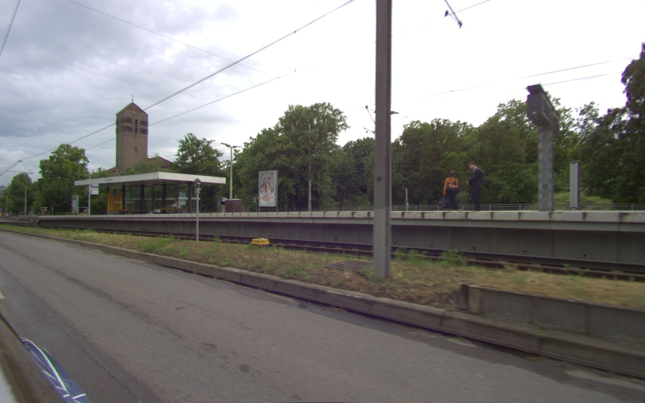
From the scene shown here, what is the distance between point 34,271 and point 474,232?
11275 mm

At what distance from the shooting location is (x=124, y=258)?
396 inches

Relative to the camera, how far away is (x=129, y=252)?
10401mm

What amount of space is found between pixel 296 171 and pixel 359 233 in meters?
30.0

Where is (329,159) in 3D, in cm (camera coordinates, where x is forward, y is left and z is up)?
(3817, -136, 453)

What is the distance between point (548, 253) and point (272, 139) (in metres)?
38.0

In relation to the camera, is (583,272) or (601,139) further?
(601,139)

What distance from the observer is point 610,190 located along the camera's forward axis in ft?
87.7

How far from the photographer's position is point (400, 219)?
999cm

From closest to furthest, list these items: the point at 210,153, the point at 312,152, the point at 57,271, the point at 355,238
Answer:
the point at 57,271, the point at 355,238, the point at 312,152, the point at 210,153

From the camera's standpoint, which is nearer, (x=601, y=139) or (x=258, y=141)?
(x=601, y=139)

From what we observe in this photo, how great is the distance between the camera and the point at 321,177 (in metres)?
44.8

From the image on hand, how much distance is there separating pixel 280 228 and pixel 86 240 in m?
8.31

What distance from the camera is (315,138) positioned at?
3837cm

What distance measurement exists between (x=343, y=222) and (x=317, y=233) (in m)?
1.83

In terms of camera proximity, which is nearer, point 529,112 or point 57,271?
point 57,271

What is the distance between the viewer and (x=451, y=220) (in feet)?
29.5

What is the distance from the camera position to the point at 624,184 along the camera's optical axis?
24.5 metres

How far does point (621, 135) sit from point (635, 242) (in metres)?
26.9

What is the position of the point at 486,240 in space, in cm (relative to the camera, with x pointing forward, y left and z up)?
(902, -456, -105)

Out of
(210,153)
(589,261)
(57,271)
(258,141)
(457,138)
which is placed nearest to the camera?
(589,261)

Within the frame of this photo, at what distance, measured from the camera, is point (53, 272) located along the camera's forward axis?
7.86 meters

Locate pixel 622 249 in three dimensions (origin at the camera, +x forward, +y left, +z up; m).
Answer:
(7.28, -6.64, -1.03)
